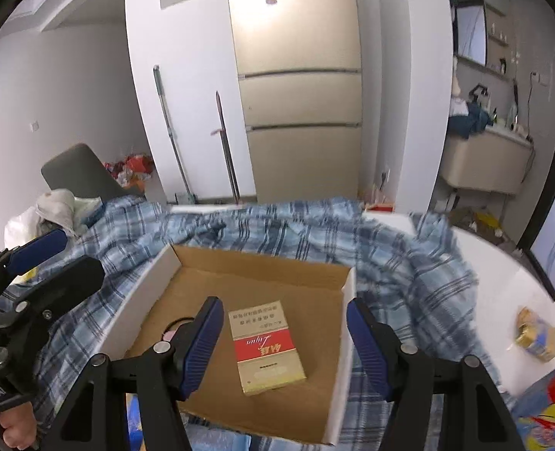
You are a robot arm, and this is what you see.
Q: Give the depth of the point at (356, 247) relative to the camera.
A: 0.307 m.
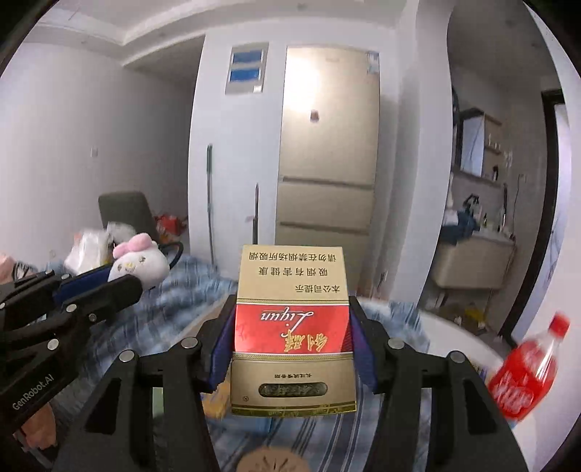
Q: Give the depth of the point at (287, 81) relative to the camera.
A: 0.979 m.
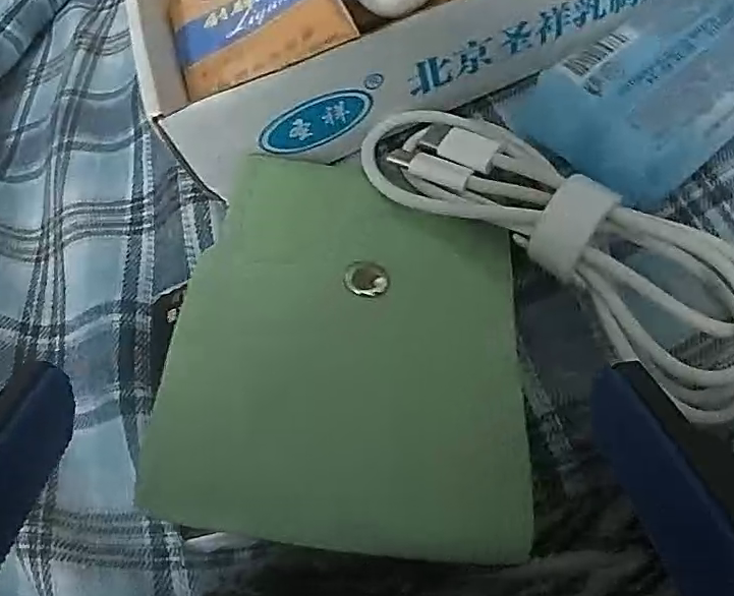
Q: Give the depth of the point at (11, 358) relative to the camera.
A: 0.170 m.
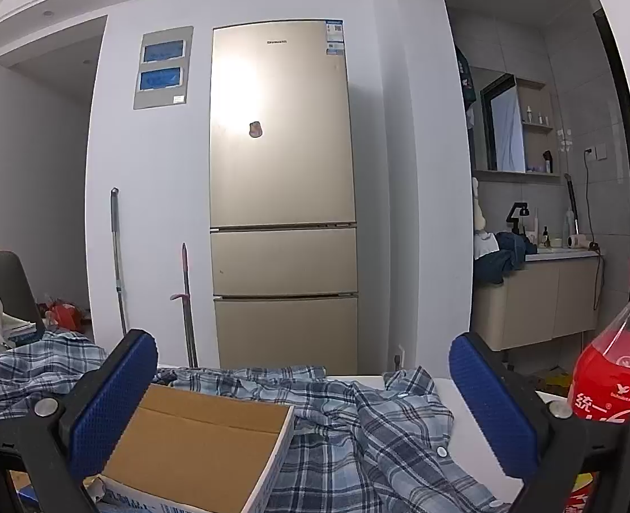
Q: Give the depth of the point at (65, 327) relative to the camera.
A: 2.420 m.
